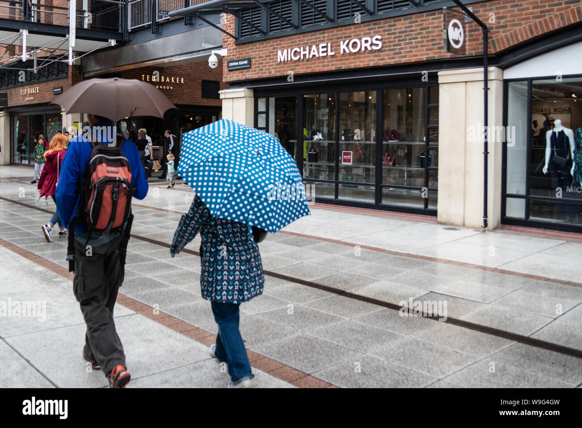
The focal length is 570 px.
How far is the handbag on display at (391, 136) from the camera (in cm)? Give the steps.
Endpoints: (383, 135), (399, 135)
True span ≈ 36.9 cm
Apparent span = 399 − 383 = 16 px
Depth = focal length × true span / apparent span = 570 × 36.9 / 16 = 1314.6 cm
